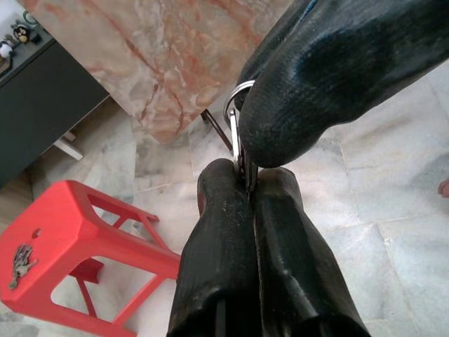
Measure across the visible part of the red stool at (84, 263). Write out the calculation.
Physical span ≈ 44.4 cm
Endpoints: (6, 229), (151, 292)
Span in the image = √((151 − 6)² + (292 − 229)²) = 158 px
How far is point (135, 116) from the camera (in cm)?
89.8
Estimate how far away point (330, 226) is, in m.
0.846
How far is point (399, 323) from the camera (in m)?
0.664
